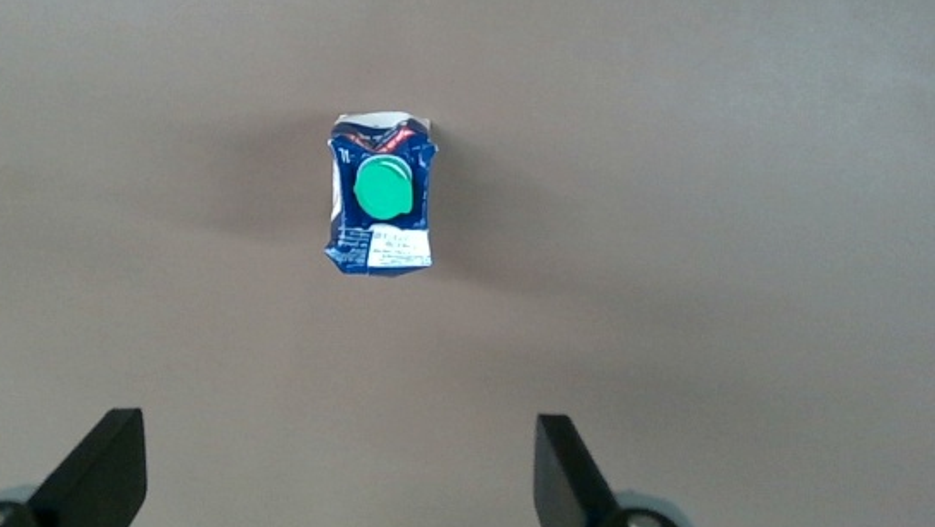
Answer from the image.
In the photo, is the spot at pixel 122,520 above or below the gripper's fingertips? below
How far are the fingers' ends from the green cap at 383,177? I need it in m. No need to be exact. 0.20
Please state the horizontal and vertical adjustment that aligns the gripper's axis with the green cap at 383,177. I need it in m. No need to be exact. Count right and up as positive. 0.01, 0.04
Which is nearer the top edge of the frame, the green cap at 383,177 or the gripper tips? the green cap at 383,177
